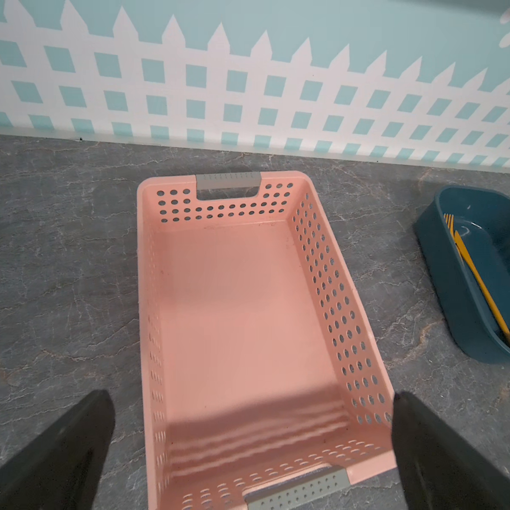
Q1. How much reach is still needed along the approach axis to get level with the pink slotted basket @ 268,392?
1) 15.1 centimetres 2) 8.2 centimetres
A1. 1)

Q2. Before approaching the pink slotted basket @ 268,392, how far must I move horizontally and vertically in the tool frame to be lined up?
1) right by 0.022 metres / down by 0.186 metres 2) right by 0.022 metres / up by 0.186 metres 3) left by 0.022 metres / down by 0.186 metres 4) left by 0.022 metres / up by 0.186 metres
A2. 1)

